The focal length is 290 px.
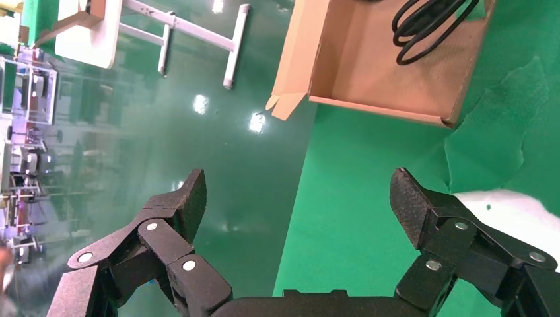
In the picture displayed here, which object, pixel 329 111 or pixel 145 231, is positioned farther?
pixel 329 111

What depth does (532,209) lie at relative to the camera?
277mm

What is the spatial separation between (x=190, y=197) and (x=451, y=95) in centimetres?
31.3

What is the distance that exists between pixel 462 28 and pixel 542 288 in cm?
32.6

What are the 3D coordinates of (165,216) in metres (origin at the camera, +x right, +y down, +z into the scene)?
(-0.045, 0.021, 0.112)

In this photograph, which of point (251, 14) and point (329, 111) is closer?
point (329, 111)

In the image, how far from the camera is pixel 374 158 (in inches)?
14.86

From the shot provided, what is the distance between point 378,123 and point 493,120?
4.86 inches

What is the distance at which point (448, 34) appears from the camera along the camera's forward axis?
0.30m

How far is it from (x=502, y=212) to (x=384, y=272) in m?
0.15

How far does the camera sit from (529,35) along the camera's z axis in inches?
11.05

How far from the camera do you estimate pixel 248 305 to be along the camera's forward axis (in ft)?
0.23

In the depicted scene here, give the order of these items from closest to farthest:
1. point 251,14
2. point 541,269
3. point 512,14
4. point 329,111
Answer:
point 541,269, point 512,14, point 329,111, point 251,14

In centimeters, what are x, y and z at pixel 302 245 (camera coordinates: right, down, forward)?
(3.4, 13.1, 45.1)

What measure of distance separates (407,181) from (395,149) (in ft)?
0.79

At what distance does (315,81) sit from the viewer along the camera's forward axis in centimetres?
40.3

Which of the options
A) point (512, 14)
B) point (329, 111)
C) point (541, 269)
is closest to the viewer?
point (541, 269)

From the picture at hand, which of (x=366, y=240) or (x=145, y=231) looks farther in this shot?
(x=366, y=240)

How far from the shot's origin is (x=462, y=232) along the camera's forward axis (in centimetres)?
9.9

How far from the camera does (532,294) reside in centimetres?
8.0

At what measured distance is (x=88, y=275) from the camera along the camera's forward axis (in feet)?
0.27

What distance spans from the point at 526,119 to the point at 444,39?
0.377 ft

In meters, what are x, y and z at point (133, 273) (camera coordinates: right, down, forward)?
(-0.051, 0.038, 0.098)
